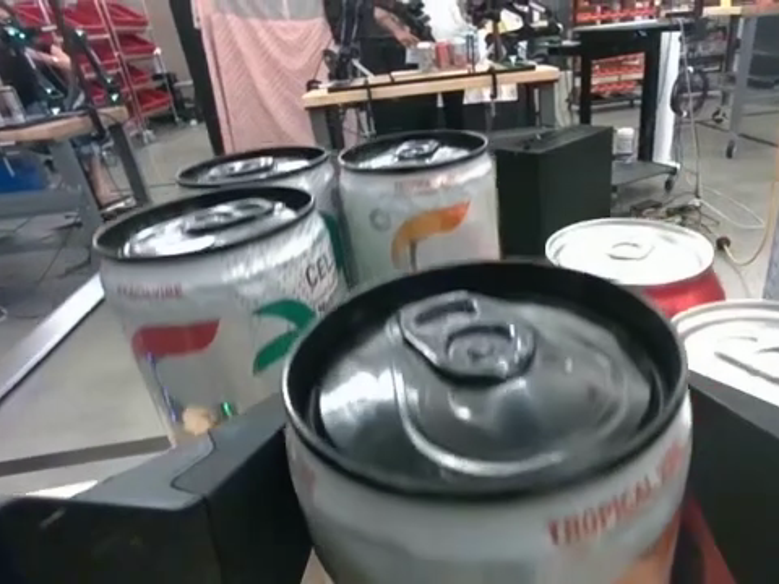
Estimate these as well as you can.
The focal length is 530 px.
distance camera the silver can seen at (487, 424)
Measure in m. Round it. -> 0.07
